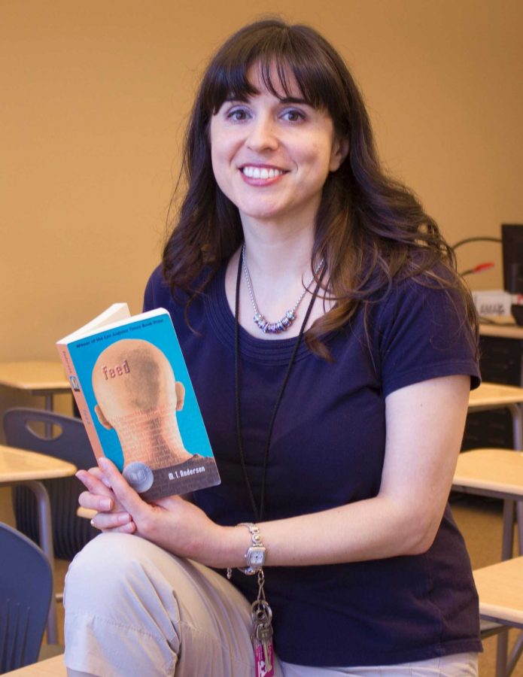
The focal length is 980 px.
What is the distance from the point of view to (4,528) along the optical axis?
5.23 feet

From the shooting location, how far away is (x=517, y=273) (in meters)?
5.33

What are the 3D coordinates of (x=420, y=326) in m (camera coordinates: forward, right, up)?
(1.46, 0.24, 0.02)

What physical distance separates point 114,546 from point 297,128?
0.72m

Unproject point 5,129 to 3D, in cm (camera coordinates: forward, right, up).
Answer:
(421, -110, 90)

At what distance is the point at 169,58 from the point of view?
4691 mm

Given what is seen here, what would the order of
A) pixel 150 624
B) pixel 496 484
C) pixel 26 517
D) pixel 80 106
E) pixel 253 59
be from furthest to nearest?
pixel 80 106 > pixel 26 517 > pixel 496 484 > pixel 253 59 > pixel 150 624

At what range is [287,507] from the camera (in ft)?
5.08

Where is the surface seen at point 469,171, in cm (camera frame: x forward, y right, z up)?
(633, 135, 108)

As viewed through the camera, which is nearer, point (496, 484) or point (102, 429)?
point (102, 429)

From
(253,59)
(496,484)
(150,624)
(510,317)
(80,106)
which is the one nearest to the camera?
(150,624)

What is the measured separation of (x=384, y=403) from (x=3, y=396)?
3070 millimetres

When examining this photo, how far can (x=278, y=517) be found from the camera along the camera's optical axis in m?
1.55

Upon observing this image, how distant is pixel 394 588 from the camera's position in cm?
148

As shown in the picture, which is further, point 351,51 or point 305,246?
point 351,51

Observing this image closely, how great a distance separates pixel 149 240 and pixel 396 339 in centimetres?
335

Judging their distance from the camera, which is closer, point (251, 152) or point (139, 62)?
point (251, 152)

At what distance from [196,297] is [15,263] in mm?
2734

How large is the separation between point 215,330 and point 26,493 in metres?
1.49

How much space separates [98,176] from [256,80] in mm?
3052

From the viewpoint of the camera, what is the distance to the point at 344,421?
1487 mm

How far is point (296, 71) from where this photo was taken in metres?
1.56

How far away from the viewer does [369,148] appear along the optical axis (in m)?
1.67
